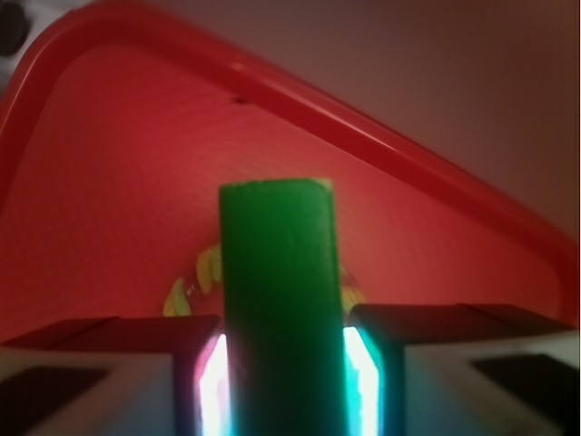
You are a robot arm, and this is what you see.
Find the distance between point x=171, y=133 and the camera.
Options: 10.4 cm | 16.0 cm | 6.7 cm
16.0 cm
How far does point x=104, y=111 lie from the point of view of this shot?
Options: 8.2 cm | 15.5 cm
15.5 cm
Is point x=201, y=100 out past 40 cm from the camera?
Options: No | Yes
No
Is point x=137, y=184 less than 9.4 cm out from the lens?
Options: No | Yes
No
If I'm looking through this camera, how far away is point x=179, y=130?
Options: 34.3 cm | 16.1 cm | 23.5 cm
16.1 cm
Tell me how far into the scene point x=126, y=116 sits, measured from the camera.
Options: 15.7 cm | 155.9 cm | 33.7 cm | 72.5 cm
15.7 cm
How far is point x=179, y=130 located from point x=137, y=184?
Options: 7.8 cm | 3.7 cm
3.7 cm
